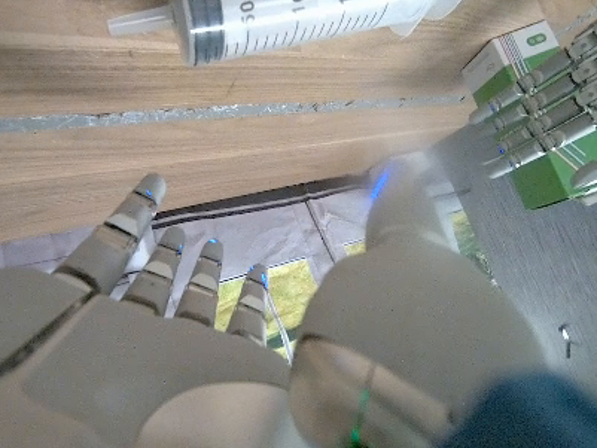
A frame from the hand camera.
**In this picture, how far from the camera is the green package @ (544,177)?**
44.3 cm from the camera.

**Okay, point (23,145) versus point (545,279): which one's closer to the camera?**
The nearer one is point (23,145).

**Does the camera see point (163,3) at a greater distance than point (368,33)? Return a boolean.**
False

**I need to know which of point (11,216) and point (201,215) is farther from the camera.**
My answer is point (201,215).

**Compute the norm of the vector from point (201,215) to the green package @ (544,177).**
It comes to 47.2 cm.

